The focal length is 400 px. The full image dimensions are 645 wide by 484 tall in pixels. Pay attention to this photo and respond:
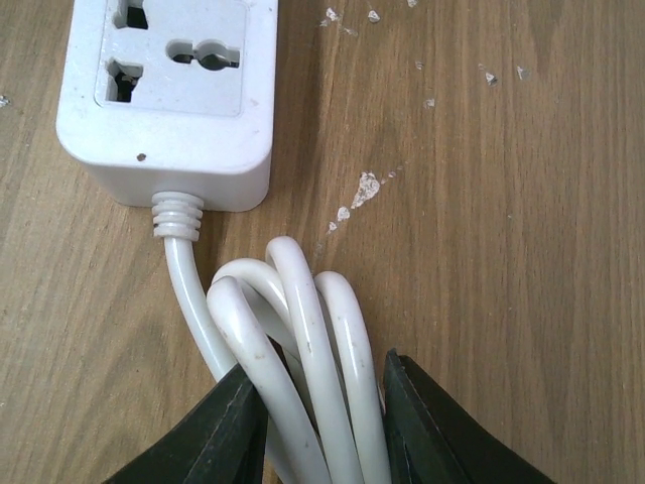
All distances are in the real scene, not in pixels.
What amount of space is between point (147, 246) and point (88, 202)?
0.070 feet

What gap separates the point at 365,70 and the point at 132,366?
12.1 cm

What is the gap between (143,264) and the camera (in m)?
0.11

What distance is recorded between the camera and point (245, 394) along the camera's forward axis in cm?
7.7

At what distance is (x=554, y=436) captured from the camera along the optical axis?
0.13 metres

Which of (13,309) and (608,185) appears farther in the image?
(608,185)

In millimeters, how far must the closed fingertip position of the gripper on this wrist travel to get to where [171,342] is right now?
46

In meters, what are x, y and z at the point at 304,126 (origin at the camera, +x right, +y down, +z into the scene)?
(-0.006, -0.039, 0.131)

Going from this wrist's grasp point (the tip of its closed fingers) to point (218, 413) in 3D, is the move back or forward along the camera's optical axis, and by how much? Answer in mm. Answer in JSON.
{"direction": "back", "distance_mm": 28}

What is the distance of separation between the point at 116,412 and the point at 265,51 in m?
0.10

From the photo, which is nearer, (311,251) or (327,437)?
(327,437)

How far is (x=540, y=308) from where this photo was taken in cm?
13.5

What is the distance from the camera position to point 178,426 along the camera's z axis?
64 millimetres

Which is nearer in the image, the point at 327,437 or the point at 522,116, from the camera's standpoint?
the point at 327,437

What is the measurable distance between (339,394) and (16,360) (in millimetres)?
87

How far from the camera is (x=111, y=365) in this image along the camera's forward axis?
0.11 m

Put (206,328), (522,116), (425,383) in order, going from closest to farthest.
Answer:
(425,383)
(206,328)
(522,116)

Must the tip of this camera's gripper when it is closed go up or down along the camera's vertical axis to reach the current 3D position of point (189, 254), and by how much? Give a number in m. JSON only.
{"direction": "up", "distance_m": 0.030}

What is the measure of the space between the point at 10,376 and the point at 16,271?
0.090 feet

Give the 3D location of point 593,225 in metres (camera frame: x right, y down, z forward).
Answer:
(0.101, -0.007, 0.146)

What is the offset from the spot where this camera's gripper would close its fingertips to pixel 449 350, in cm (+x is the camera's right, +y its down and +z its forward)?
(4.0, 0.1, 3.0)

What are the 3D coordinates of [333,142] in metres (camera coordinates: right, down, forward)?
(0.003, -0.034, 0.132)

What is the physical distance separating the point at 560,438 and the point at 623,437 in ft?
0.08

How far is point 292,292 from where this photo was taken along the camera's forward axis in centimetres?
8.7

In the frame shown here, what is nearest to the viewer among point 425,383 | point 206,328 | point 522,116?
point 425,383

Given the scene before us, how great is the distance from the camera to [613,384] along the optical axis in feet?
0.44

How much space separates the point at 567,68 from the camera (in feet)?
0.52
